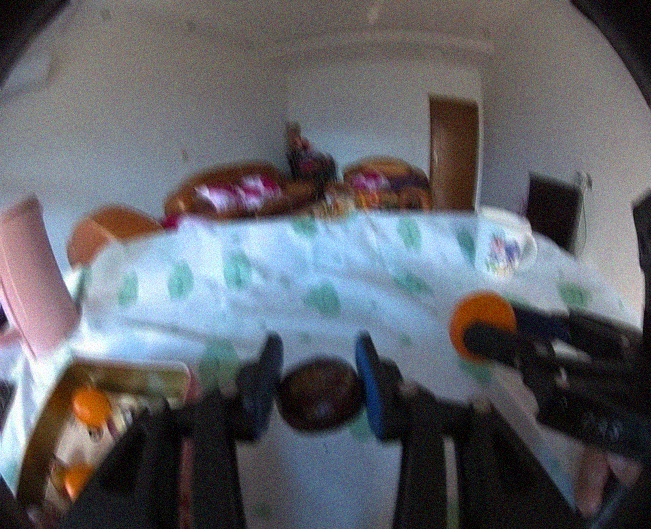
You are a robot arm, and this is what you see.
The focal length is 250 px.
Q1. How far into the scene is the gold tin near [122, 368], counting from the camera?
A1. 0.144m

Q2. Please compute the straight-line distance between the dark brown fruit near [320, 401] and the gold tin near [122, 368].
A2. 0.170m

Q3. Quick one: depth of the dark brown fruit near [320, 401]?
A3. 0.087m

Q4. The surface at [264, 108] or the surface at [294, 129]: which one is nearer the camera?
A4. the surface at [264, 108]

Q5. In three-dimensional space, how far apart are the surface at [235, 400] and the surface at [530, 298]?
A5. 0.397m

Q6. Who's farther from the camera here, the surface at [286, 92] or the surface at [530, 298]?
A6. the surface at [286, 92]

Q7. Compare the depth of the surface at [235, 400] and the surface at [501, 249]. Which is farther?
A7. the surface at [501, 249]

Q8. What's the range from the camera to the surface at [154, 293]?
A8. 0.313m

